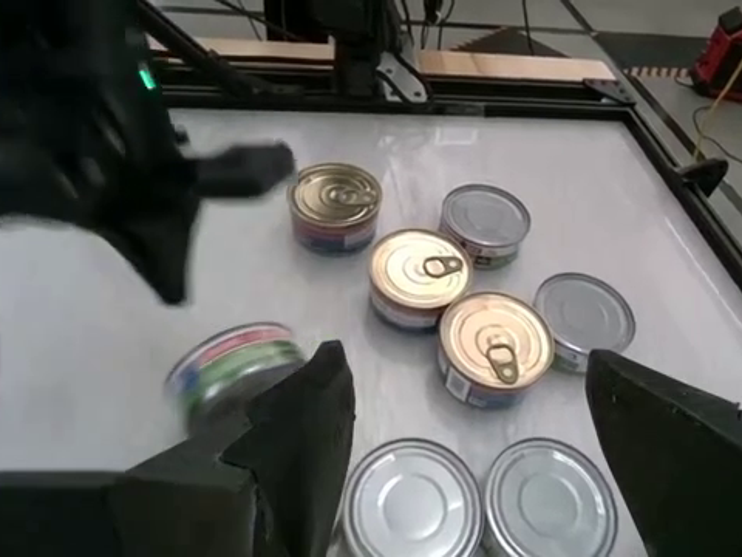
If the grey-lidded tin at (551, 511) were pushed a little toward the right edge of the frame, would it get farther from the centre?
yes
Suppose someone pokes the silver-lidded tin at (486, 222) so it slides right in the picture; does it go toward the centre or away from the centre of the frame?
away from the centre
